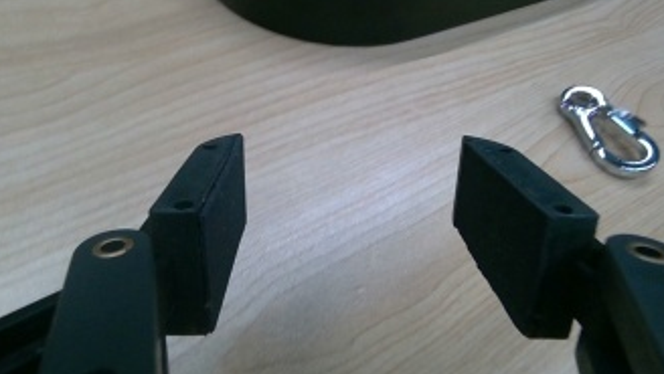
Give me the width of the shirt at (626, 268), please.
I can't find the shirt in this picture.

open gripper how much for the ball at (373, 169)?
I don't see any ball in this image.

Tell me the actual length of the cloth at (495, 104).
I can't spot any cloth.

